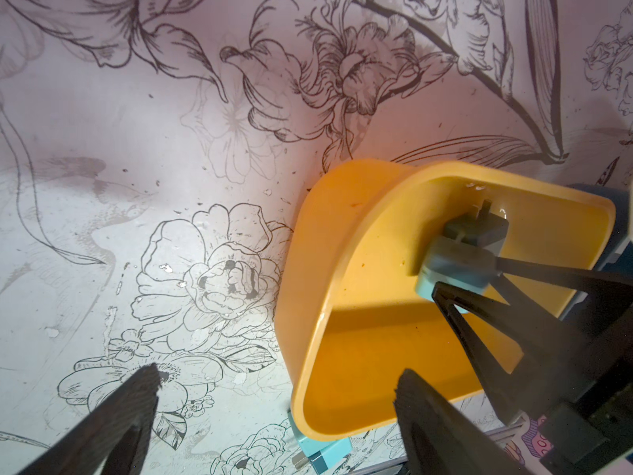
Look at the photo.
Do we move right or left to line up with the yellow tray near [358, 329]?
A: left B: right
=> B: right
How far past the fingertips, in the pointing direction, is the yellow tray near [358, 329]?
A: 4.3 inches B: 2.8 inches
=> A: 4.3 inches
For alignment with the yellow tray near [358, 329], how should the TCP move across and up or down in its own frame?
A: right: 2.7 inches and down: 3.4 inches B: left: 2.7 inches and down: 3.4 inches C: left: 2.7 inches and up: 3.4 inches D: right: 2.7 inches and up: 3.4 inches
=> A: right: 2.7 inches and down: 3.4 inches
